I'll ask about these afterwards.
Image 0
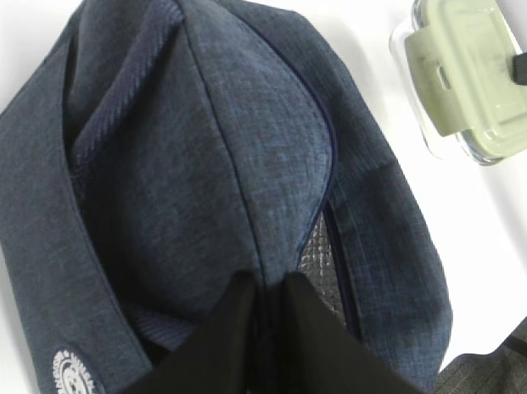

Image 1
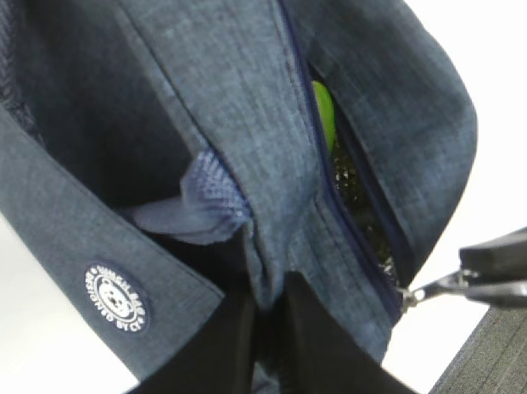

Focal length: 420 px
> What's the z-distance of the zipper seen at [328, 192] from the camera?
11.6 cm.
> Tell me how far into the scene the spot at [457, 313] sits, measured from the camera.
34.5 cm.
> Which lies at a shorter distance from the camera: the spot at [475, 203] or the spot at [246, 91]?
The spot at [246, 91].
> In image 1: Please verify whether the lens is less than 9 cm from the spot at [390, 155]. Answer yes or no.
No.
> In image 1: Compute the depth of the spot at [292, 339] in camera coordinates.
8.5 cm.
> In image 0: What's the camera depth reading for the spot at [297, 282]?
10.9 cm.
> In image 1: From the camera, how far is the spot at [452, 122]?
14.4 cm.
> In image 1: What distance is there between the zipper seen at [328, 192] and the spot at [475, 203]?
31.7 cm.
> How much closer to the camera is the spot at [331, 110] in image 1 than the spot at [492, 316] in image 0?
31.5 cm.
